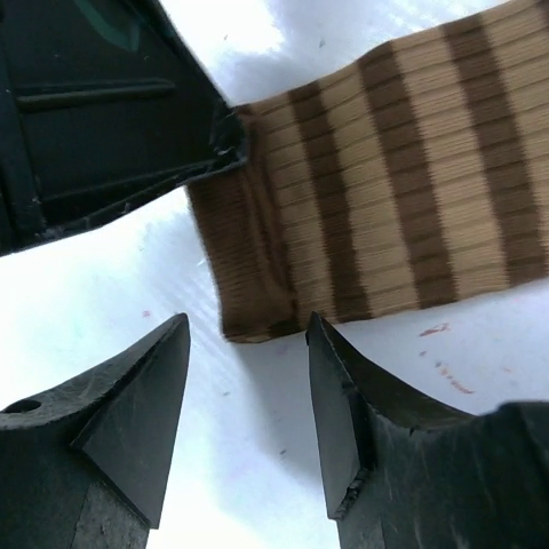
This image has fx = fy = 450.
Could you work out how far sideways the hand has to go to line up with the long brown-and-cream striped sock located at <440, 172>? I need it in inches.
Close to 2.3in right.

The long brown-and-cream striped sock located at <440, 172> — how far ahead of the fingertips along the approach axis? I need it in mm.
Estimated 28mm.

